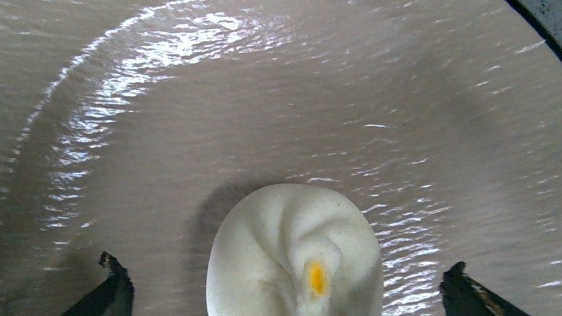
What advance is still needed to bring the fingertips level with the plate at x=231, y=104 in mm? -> about 47 mm
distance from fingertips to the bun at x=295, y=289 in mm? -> about 6 mm
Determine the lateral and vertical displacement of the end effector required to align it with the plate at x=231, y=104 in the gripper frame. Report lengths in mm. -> left 14 mm; up 32 mm
